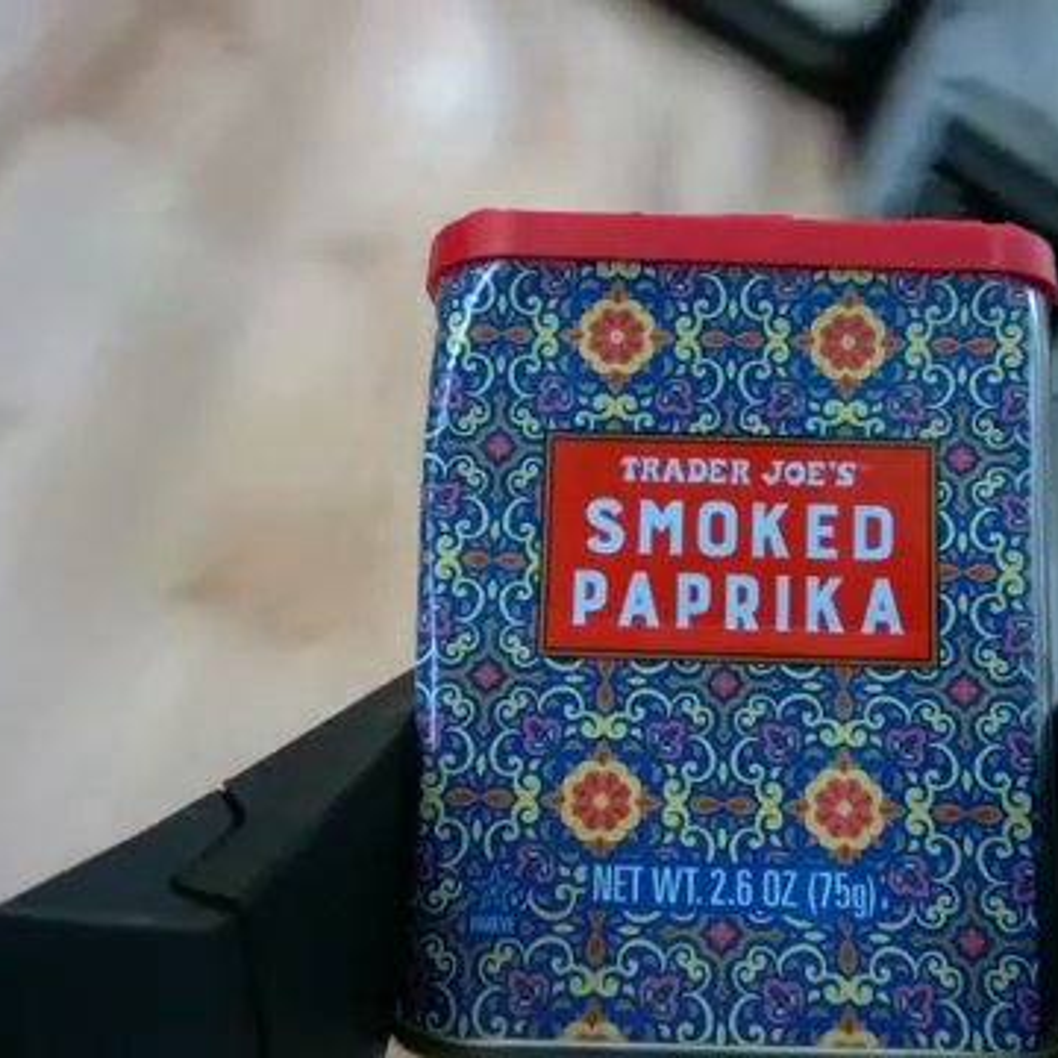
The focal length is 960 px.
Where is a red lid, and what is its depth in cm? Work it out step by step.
Position in the image: (495, 233)
Endpoints: (433, 250), (1053, 259)
Size in the image = sqrt((1053 - 433)**2 + (259 - 250)**2) = 620 px
True size ~ 6.0 cm
Depth = focal length * true size / size in the image = 960 * 6.0 / 620 = 9.3 cm
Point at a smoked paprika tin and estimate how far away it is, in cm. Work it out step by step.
Position in the image: (730, 865)
Endpoints: (421, 633), (1044, 633)
Size in the image = 1044 - 421 = 623 px
True size ~ 5.6 cm
Depth = focal length * true size / size in the image = 960 * 5.6 / 623 = 8.6 cm
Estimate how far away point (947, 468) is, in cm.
8.7
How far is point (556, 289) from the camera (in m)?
0.090
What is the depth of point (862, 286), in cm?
8.9
